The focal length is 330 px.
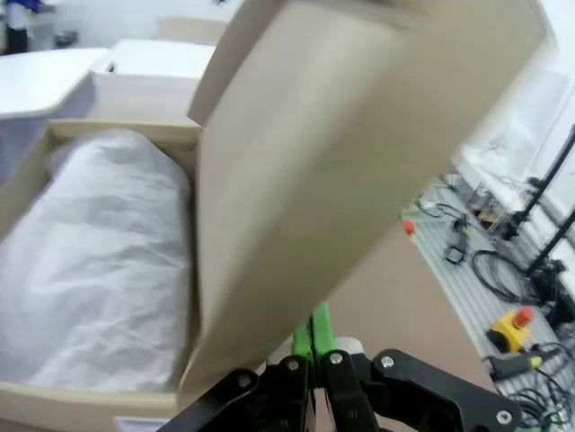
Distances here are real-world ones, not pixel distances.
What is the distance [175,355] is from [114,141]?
248 mm

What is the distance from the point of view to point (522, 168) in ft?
2.915

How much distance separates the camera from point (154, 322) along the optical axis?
0.227m

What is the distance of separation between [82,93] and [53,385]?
2.984ft

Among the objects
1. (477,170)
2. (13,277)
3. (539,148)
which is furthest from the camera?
(477,170)

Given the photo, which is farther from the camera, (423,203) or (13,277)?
(423,203)

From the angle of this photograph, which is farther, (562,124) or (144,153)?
(562,124)

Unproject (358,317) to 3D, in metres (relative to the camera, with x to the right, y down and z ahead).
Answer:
(0.087, 0.119, 0.390)

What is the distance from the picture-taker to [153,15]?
2.631 metres

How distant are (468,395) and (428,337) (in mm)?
356

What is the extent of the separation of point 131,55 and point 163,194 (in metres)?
0.443

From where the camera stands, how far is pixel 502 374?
47.6 cm

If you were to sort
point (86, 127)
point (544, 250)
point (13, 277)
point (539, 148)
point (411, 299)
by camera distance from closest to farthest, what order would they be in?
point (13, 277)
point (86, 127)
point (411, 299)
point (544, 250)
point (539, 148)

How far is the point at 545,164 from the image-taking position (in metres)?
0.806

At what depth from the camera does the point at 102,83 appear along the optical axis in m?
0.421

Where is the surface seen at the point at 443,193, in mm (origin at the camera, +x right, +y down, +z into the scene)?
(515, -97, 1009)

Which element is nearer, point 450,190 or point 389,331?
point 389,331

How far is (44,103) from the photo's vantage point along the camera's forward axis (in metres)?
0.561

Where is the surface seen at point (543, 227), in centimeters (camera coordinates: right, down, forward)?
(82.4, 1.7, 83.5)

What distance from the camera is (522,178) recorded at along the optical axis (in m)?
0.897

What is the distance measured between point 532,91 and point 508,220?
0.456m

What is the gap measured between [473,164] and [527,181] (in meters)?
0.227

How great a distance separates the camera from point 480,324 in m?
0.614
